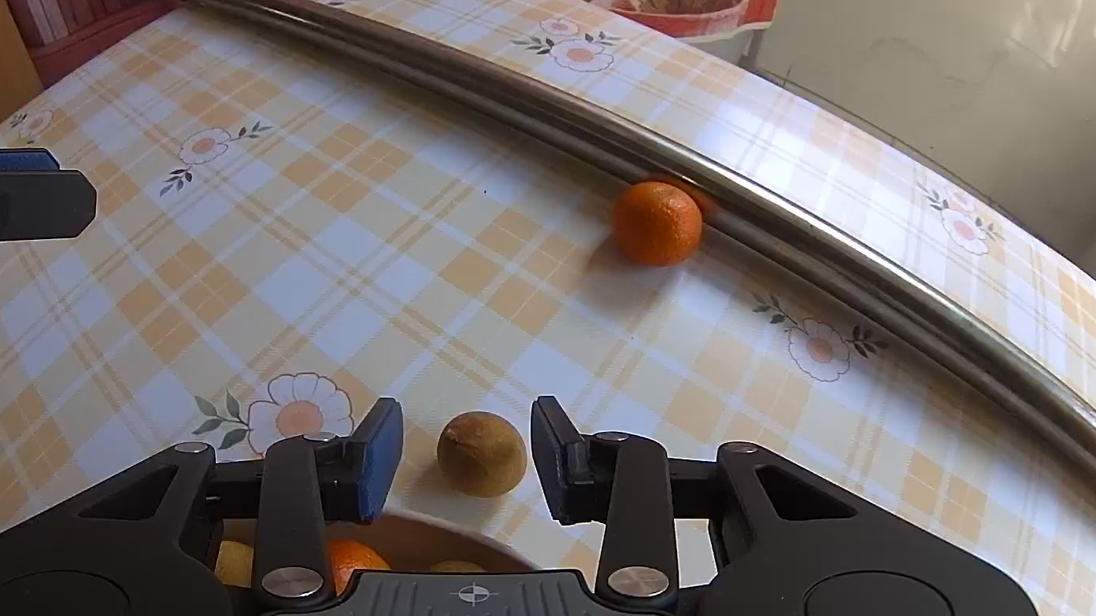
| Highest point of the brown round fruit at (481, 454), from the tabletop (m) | 0.025 |
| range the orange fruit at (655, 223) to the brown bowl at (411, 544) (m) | 0.151 |
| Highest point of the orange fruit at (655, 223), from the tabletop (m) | 0.030 |
